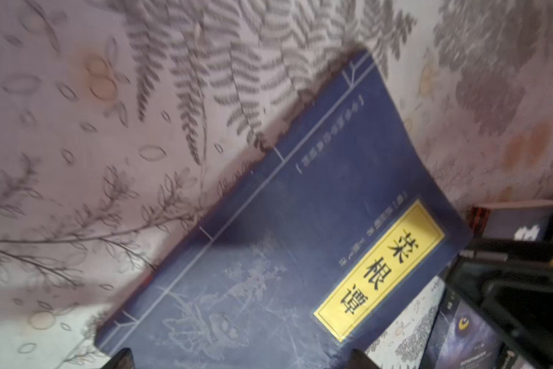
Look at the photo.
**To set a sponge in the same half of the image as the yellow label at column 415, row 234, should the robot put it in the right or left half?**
right

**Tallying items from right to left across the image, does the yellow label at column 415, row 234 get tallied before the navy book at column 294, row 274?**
yes

